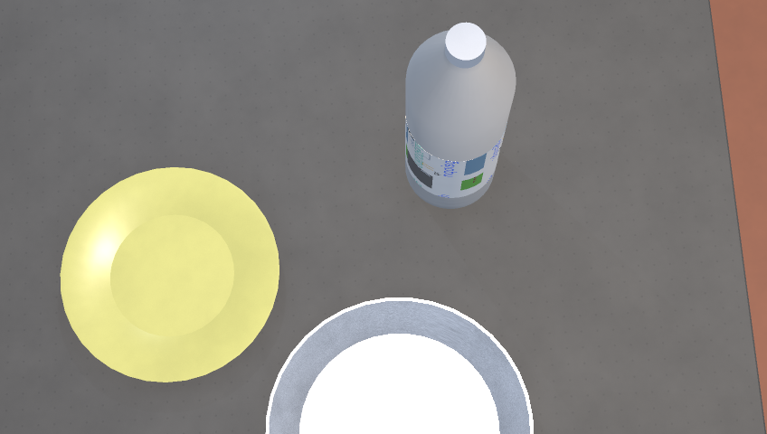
Hey, which is nearer the camera, the surface at [399, 395] or the bottle at [456, 115]?
A. the bottle at [456, 115]
B. the surface at [399, 395]
Answer:
A.
Depth of the plate at [169, 274] from the viewer?
A. 2.29 meters
B. 1.16 meters
Answer:
B.
Quick check: how far is the plate at [169, 274] from the surface at [233, 237]?
A. 0.03 meters
B. 0.07 meters
C. 0.15 meters
D. 0.02 meters
Answer:
B.
